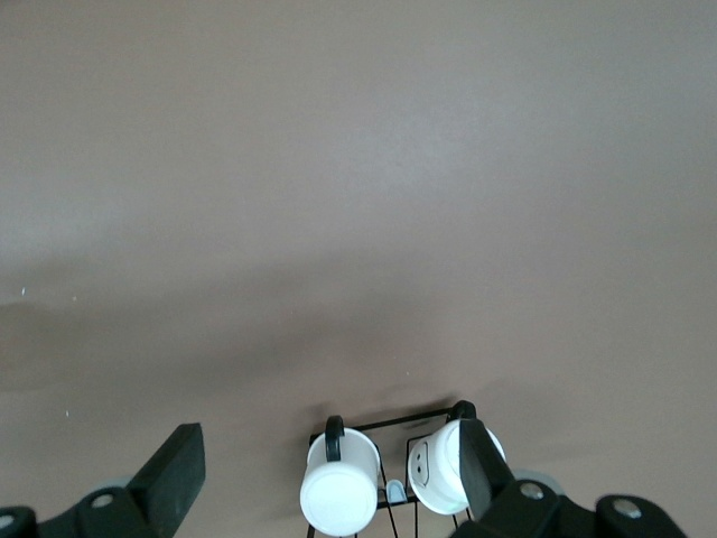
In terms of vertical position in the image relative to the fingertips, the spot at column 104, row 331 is further up.
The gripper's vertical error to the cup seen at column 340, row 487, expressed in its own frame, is 215 millimeters down.
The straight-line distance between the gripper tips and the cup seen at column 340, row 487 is 362 millimeters.
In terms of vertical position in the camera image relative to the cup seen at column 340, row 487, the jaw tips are further up.
